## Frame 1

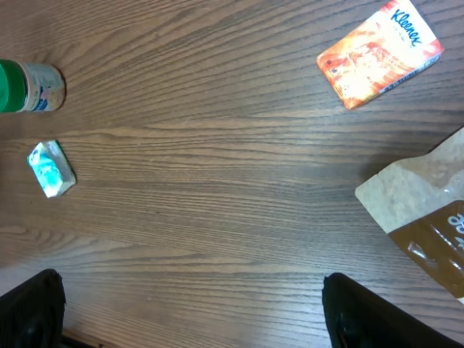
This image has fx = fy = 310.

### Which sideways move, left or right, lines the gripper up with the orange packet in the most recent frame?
right

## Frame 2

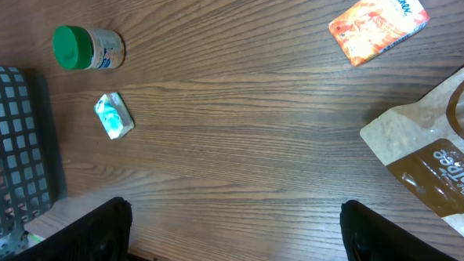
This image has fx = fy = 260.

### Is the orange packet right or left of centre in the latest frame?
right

